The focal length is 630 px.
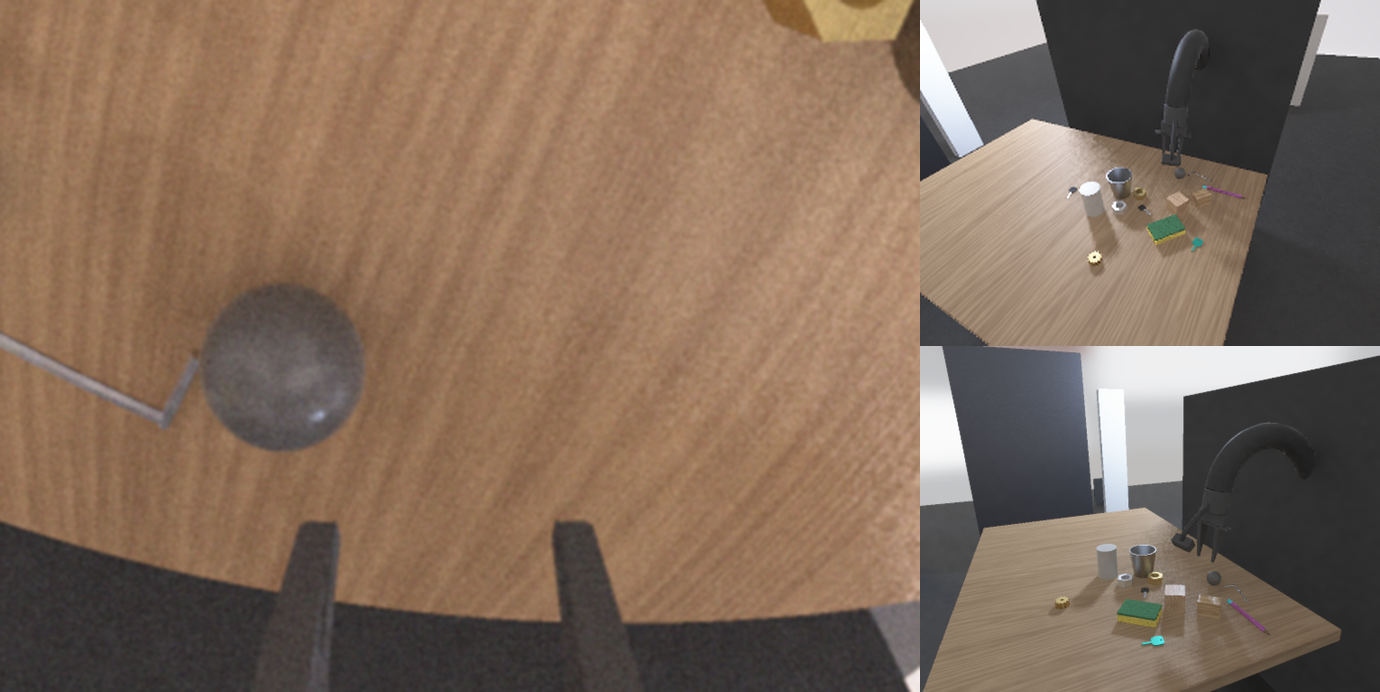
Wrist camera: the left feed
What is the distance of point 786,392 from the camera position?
7.93 inches

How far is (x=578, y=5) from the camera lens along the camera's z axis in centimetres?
11.9

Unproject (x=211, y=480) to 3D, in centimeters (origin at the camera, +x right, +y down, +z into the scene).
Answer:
(-8.2, 4.5, 19.4)

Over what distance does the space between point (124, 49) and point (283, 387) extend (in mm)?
81

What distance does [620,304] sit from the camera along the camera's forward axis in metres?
0.169

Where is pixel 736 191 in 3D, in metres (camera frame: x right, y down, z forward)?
(0.073, -0.040, 0.151)

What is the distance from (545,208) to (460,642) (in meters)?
0.464

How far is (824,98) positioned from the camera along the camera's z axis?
0.447 feet

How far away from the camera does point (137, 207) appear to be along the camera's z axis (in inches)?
5.29

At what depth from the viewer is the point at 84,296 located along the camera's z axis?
14.7cm

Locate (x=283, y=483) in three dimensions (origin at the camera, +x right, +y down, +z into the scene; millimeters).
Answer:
(-58, 45, 198)

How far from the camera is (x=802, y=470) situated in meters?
0.233

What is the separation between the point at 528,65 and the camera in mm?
126

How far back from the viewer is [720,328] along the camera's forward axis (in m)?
0.179
